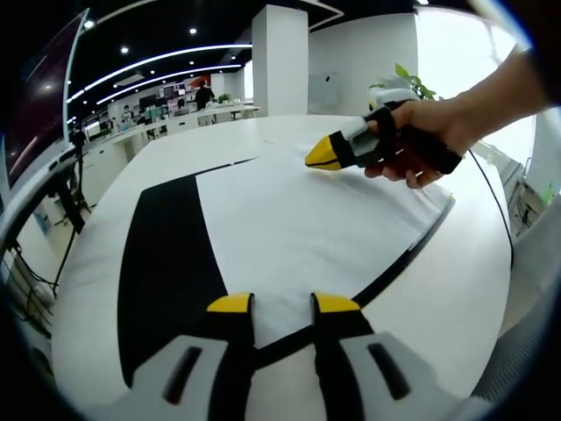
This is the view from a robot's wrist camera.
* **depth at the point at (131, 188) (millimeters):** 287
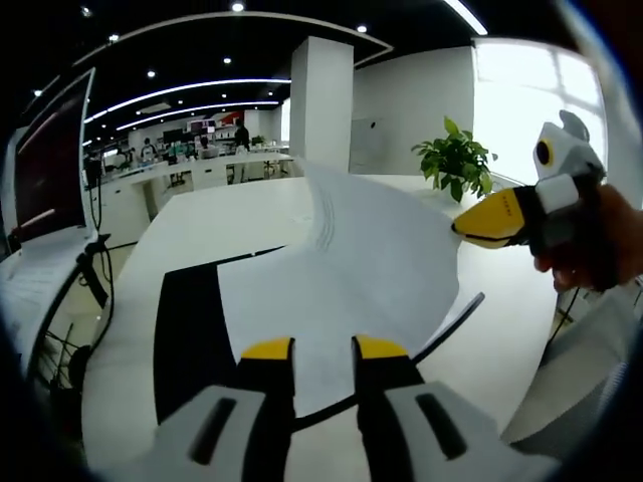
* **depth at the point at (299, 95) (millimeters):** 2473
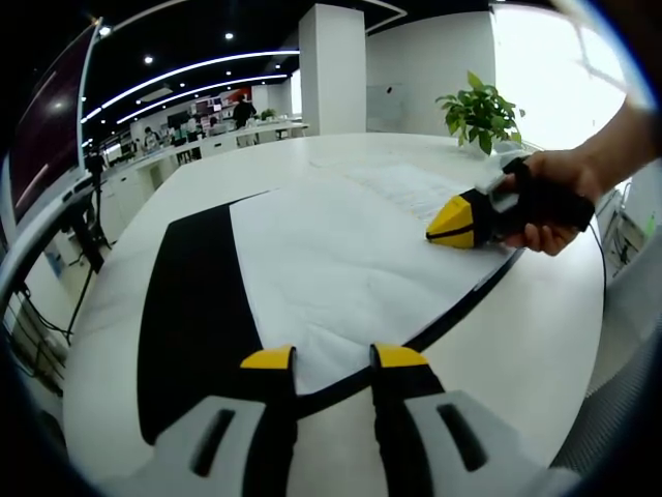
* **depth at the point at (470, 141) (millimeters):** 664
